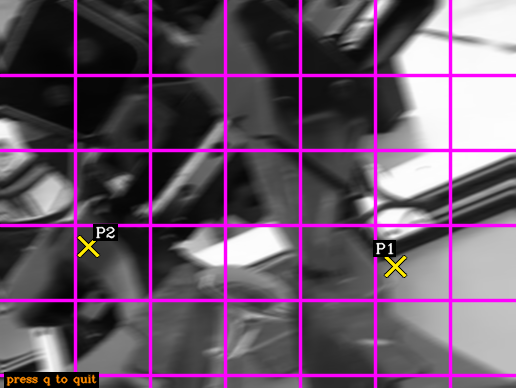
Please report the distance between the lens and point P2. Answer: 0.156m
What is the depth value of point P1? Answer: 0.545m
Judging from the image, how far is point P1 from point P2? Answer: 0.447m
